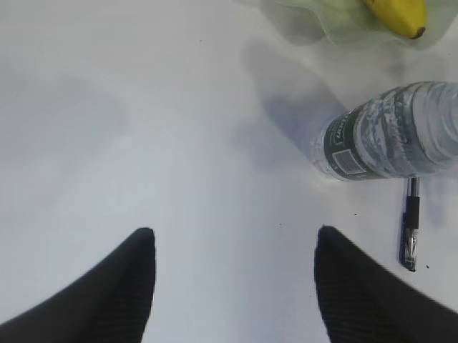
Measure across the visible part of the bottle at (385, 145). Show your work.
True size ≈ 5.7 cm
Opposite edges: (382, 94), (387, 178)
Size in pixels = √((387 - 382)² + (178 - 94)²) = 84 px
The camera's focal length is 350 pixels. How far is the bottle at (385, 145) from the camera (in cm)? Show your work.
Distance = focal length · true size / size in pixels = 350 · 5.7 / 84 = 23.8 cm
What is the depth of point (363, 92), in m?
0.340
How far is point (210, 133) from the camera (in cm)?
31.5
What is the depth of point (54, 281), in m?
0.286
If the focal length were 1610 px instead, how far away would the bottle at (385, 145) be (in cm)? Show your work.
Distance = focal length · true size / size in pixels = 1610 · 5.7 / 84 = 109.2 cm
